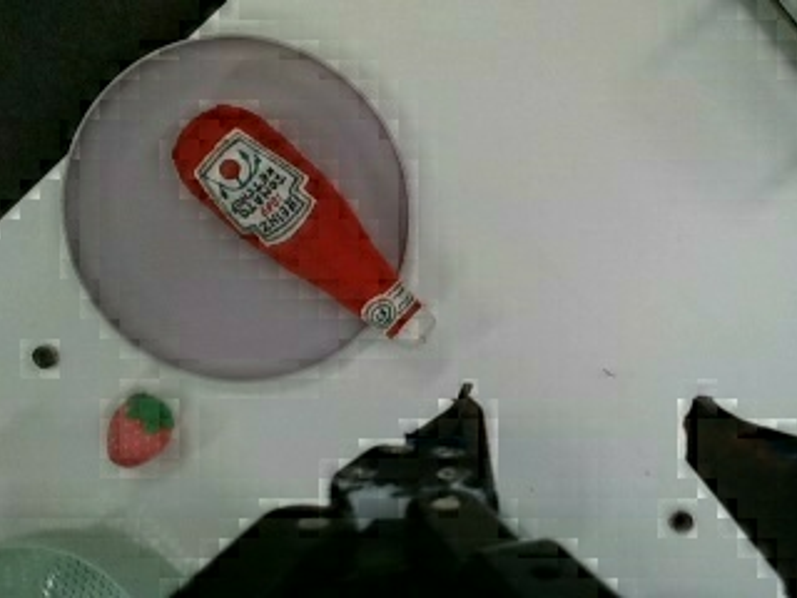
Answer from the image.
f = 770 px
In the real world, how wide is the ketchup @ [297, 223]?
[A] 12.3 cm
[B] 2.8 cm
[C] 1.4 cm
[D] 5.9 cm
D
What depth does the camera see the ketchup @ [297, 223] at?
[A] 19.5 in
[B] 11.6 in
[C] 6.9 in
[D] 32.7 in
A
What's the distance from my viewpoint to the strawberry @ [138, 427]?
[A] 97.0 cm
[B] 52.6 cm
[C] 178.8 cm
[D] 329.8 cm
B
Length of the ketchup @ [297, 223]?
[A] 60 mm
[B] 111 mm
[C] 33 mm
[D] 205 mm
D
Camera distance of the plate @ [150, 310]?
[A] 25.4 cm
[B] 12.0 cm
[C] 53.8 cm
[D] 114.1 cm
C
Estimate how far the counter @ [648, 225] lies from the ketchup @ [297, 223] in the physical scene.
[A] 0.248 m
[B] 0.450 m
A
